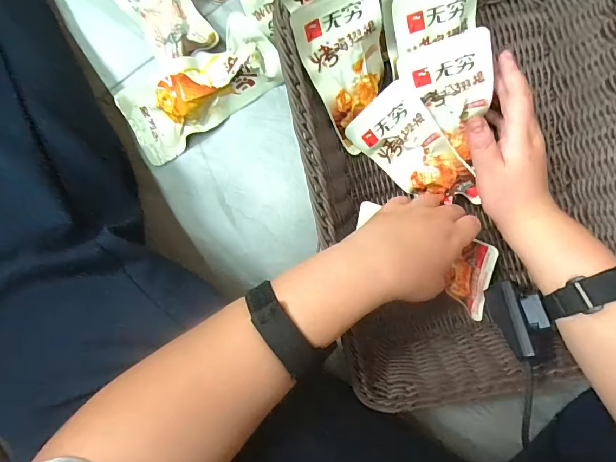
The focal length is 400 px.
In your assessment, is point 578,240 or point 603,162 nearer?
point 578,240

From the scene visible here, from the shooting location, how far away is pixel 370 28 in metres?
0.34

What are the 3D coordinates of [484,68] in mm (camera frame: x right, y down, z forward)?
(153, -141, 344)

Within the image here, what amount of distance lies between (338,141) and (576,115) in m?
0.23

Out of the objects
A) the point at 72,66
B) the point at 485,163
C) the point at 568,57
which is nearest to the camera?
the point at 485,163

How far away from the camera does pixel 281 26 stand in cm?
34.1

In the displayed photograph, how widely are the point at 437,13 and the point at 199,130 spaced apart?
0.26 meters

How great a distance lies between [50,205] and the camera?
32.1 centimetres

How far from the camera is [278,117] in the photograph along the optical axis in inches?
16.66

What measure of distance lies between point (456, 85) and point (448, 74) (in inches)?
0.51

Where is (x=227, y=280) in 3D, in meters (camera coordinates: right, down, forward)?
(-0.091, 0.056, 0.447)

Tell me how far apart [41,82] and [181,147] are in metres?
0.14

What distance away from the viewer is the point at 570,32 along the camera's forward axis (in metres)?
0.37

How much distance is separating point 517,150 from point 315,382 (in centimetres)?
30.7

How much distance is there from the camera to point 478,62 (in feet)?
1.11

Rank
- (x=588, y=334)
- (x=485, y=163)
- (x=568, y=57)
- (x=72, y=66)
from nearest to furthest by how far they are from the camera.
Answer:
(x=588, y=334)
(x=485, y=163)
(x=568, y=57)
(x=72, y=66)

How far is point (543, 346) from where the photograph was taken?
361 millimetres

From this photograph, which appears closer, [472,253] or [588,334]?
[588,334]

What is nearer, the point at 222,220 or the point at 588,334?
the point at 588,334

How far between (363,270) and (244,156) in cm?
22.3

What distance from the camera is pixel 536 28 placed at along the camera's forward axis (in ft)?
1.29

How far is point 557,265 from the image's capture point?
321 millimetres

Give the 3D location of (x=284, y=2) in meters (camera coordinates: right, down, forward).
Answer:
(-0.020, -0.192, 0.334)
